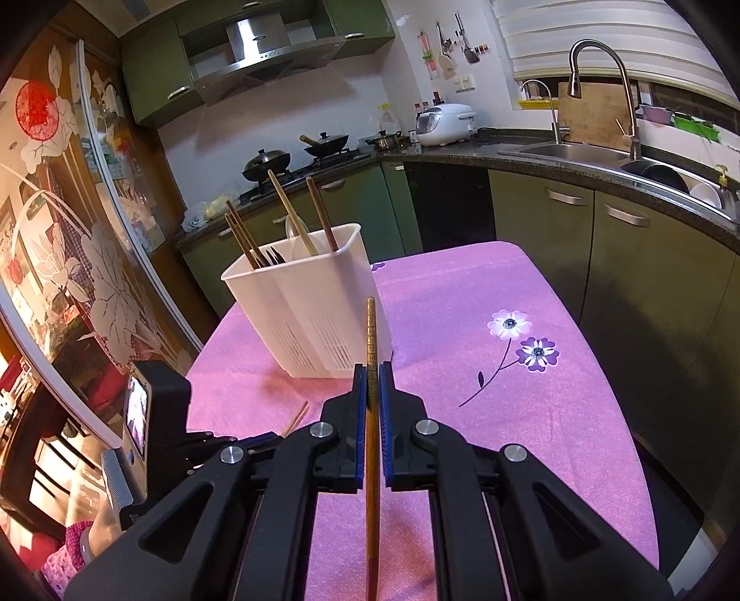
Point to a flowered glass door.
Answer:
(70,231)

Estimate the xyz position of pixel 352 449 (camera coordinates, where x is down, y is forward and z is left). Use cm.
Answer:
(4.1, 7.4, 0.4)

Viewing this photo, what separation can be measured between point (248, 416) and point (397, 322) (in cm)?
23.0

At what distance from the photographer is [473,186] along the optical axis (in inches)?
36.57

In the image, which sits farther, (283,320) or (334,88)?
(334,88)

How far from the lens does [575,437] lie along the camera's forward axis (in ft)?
0.589

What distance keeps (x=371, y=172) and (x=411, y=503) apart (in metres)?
1.667

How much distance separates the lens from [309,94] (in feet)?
5.425

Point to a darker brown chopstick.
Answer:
[370, 333]

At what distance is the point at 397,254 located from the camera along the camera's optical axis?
1.902m

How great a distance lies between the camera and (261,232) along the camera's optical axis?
1.487 meters

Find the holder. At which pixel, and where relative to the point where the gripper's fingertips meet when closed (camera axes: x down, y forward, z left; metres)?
(305, 305), offset (-0.036, 0.128, 0.058)

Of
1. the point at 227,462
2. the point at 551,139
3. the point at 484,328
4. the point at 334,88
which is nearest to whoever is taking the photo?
the point at 227,462

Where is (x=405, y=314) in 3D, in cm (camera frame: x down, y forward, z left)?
(1.2, 39.1, -5.2)

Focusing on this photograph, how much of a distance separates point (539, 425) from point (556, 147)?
109.2cm

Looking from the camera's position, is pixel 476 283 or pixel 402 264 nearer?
pixel 476 283

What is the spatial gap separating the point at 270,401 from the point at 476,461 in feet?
1.010

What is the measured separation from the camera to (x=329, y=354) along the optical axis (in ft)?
0.978

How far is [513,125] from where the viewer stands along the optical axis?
3.693 ft

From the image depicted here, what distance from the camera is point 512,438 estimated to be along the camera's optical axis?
0.206 m
